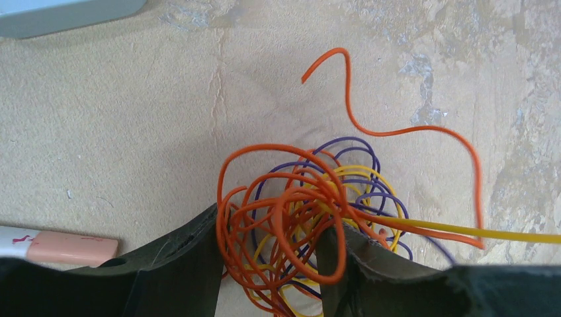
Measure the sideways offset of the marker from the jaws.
Maybe 90 mm left.
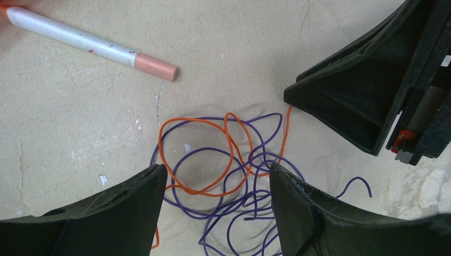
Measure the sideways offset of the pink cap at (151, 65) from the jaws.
Maybe 51 mm left.
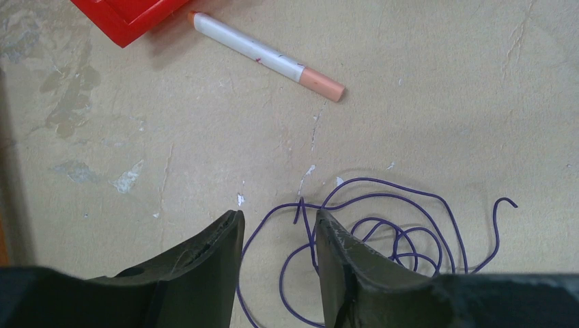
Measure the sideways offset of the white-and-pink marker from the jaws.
Maybe 52 mm left.
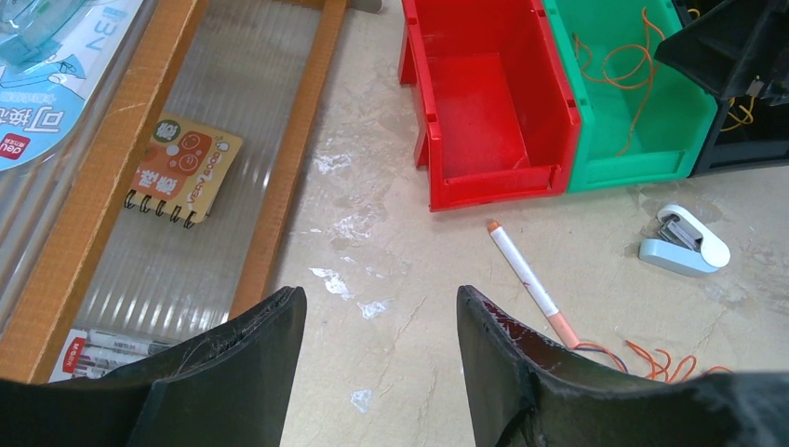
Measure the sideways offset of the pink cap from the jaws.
Maybe 141 mm right.
